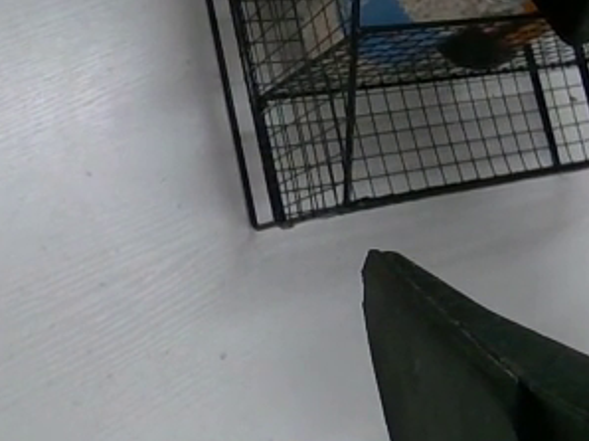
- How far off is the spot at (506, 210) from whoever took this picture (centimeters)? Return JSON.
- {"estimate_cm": 55.9}
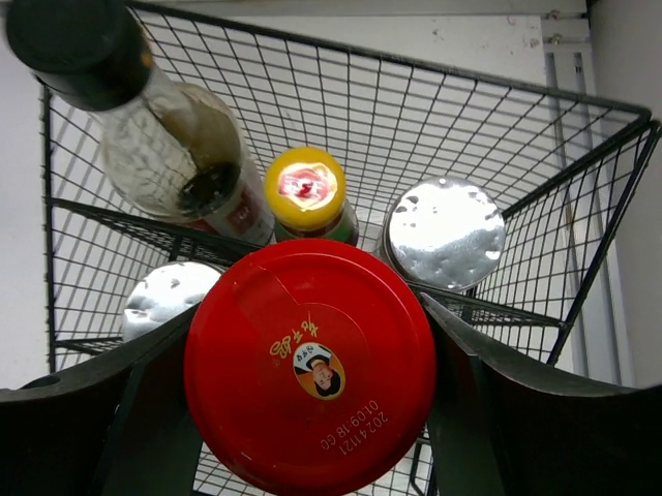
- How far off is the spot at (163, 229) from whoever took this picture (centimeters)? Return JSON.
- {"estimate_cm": 19.7}
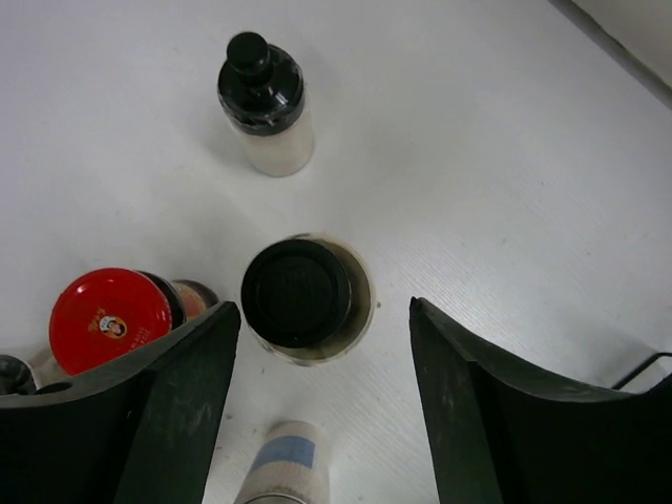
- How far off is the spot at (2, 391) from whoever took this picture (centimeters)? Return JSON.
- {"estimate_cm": 24.6}
